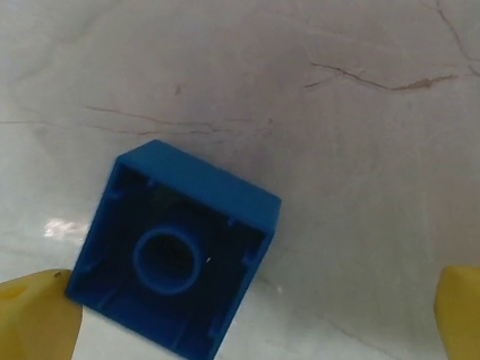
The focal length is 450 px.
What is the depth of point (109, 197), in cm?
8.3
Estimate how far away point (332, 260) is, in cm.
10.2
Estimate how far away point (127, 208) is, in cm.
9.0
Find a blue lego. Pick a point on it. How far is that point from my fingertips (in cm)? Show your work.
Where the fingertips would meet: at (256, 291), depth ≈ 9.3 cm
Blue lego: at (182, 230), depth ≈ 8.4 cm
Ahead = object depth - fingertip depth = 8.4 - 9.3 = -0.9 cm
Right of the fingertips ≈ -1.4 cm
Down from the fingertips ≈ -1.5 cm
Total distance = √(ahead² + right² + down²) = √((-0.9)² + (-1.4)² + (-1.5)²) = 2.2 cm
